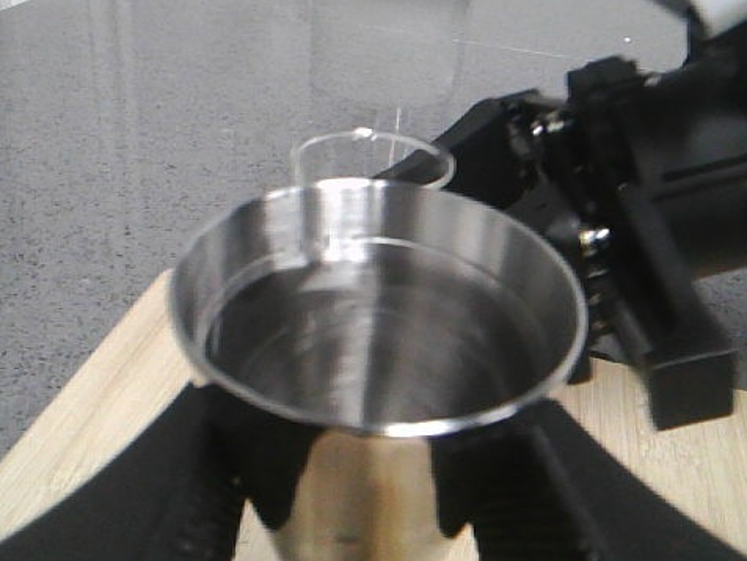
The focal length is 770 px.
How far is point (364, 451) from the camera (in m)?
0.072
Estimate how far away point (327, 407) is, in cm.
11.2
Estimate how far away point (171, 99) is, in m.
0.552
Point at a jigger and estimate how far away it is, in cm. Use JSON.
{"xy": [369, 326], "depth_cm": 11.3}
